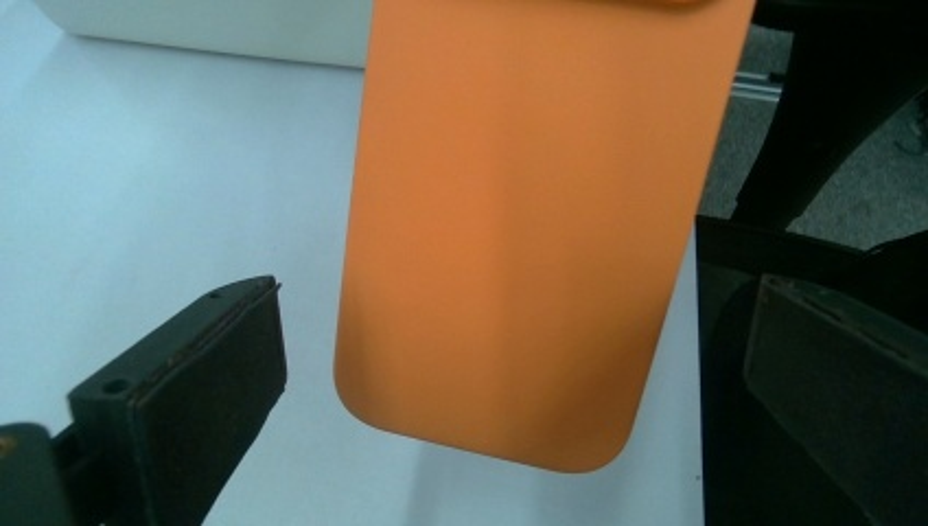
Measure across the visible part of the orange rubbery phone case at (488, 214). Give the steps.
Actual size ~ 7.0 cm
Endpoints: (352, 197), (687, 240)
Apparent size = sqrt((687 - 352)**2 + (240 - 197)**2) = 338 px
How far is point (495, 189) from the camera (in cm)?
9.1
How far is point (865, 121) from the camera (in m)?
0.348
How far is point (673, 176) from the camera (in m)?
0.086
